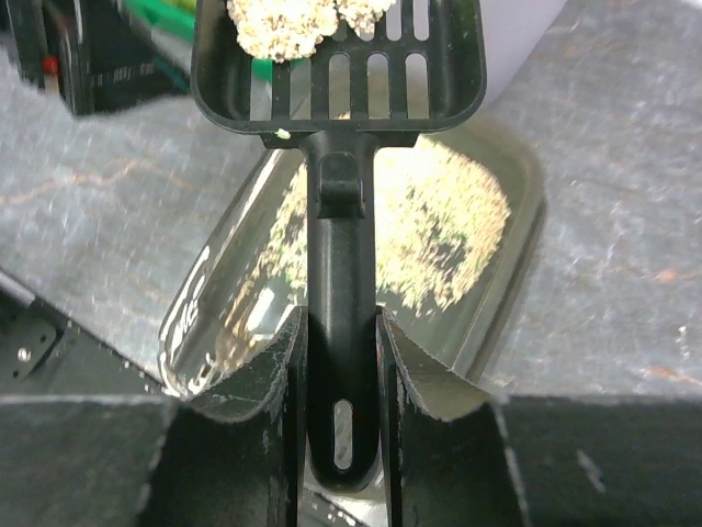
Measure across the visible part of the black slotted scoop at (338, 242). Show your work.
Actual size ≈ 16.0 cm
Edges: (338, 38), (338, 490)
Size in pixels = 490 - 38 = 452 px
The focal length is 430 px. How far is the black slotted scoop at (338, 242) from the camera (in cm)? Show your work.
Depth = focal length × actual size / size in pixels = 430 × 16.0 / 452 = 15.2 cm
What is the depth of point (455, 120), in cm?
14.5
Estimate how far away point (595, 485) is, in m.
0.030
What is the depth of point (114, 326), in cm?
43.8
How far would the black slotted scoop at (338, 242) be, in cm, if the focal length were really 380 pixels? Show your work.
Depth = focal length × actual size / size in pixels = 380 × 16.0 / 452 = 13.5 cm
